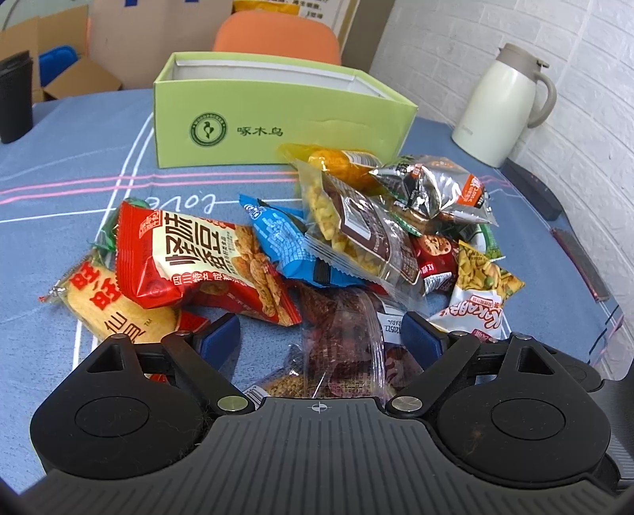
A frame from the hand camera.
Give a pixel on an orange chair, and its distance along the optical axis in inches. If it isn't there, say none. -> 277,35, 24.2 inches
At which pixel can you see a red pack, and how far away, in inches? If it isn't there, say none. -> 197,258, 5.6 inches
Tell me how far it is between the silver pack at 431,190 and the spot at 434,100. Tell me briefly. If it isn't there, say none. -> That's roughly 27.6 inches.
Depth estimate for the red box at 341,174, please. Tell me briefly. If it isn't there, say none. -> none
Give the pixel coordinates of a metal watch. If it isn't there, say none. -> none
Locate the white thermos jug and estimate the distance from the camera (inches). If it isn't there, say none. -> 503,106, 17.3 inches
